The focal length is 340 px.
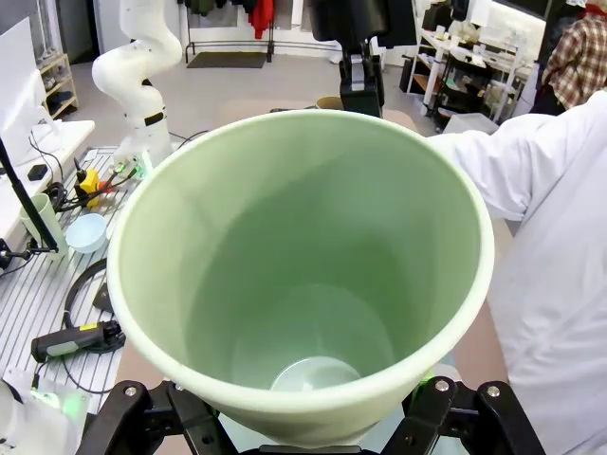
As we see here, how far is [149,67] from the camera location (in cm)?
73.4

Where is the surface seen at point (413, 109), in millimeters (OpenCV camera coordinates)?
(1051, -1247, 3133)

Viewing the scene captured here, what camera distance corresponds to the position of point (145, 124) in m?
0.818

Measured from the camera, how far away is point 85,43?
395.4 cm

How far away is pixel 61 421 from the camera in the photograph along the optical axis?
1.429ft

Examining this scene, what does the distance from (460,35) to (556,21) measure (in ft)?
5.633

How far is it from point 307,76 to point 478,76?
70.73 inches

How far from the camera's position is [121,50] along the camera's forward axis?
66.7 cm

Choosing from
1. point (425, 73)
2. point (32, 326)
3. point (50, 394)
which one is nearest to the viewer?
point (50, 394)

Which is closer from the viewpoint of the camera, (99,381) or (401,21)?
(401,21)

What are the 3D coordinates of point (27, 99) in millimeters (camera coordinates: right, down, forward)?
(-887, -433, 762)

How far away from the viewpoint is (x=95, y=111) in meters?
2.738

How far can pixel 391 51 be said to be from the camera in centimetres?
389.1

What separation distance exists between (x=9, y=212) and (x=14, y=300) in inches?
11.11

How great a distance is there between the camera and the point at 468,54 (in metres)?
2.465

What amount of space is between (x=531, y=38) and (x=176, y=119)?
321.3 cm

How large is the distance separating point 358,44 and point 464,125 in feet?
8.224

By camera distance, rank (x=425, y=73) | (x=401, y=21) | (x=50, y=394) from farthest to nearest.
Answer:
(x=425, y=73)
(x=50, y=394)
(x=401, y=21)

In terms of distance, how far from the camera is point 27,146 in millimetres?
758

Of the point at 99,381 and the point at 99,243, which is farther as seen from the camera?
the point at 99,243

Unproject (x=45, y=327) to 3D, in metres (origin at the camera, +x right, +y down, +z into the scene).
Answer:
(-0.576, 0.202, 0.584)

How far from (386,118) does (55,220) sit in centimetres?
94.6

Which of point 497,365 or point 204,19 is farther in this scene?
point 204,19
